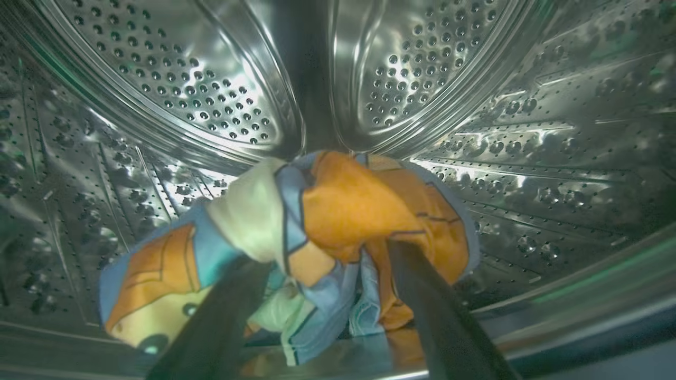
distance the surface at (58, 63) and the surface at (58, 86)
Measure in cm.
Looks like 2.1 cm.
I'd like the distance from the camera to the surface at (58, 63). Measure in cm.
I'd estimate 22.7 cm.
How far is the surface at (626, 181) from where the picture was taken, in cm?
Somewhere near 19.8 cm.
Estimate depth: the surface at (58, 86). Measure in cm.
I'd say 23.1 cm.
